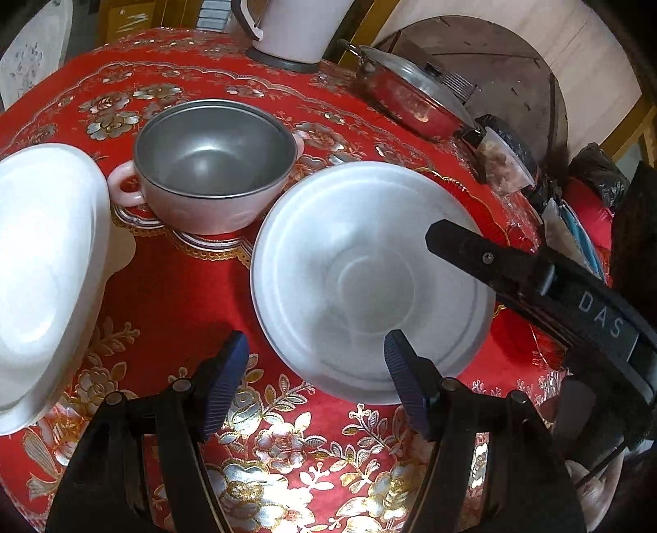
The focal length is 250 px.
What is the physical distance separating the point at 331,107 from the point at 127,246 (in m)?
0.313

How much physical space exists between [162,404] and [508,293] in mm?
133

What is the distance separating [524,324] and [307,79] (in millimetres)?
483

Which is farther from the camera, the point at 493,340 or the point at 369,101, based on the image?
the point at 369,101

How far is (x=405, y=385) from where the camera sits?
8.6 cm

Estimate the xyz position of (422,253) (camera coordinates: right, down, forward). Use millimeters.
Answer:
(66, -9, 149)

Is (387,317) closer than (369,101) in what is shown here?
Yes

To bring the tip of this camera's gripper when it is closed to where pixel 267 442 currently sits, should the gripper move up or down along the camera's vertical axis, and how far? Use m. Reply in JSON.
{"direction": "down", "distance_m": 0.056}

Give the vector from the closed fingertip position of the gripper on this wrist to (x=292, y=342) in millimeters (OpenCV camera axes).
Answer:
(-10, -1, -20)

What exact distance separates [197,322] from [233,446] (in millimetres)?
69

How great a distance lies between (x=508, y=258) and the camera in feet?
0.261

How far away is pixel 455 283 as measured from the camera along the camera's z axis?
131 millimetres

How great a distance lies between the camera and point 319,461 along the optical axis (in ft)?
0.360

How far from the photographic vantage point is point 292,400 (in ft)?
0.406

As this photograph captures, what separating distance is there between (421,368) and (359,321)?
63 millimetres

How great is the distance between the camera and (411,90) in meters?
0.283

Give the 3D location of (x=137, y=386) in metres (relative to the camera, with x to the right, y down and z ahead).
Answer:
(-0.091, 0.060, 0.095)

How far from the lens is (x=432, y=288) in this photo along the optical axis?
14.1 cm

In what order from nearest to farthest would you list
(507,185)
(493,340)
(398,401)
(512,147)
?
(398,401) < (493,340) < (507,185) < (512,147)

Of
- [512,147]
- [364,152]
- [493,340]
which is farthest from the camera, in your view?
[512,147]

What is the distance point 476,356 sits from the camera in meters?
0.192

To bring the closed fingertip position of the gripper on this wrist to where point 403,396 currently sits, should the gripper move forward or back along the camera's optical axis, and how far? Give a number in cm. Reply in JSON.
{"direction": "back", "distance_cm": 4.6}

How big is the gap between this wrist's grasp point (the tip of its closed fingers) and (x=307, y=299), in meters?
0.019

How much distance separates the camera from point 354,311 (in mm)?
148

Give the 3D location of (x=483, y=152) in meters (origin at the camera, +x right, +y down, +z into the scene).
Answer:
(0.358, -0.247, 0.411)

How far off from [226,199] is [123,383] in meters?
0.110

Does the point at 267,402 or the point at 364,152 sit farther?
the point at 364,152
